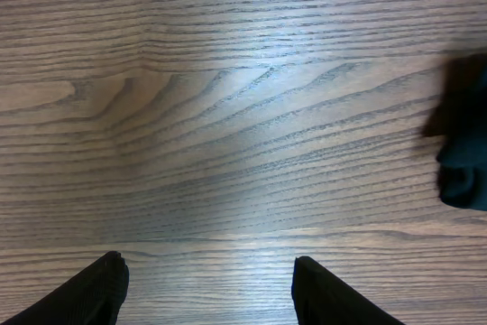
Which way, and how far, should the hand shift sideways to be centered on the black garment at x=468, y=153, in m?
Right: 0.174 metres.
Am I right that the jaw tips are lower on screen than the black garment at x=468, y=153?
Yes.
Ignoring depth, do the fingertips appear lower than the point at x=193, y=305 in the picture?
No.
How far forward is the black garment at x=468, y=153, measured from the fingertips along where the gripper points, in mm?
107 millimetres.
